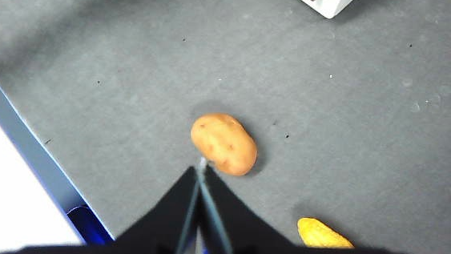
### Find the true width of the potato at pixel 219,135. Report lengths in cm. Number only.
5.8

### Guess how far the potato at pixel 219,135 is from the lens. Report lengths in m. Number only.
0.439

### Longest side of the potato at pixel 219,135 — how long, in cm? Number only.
8.8

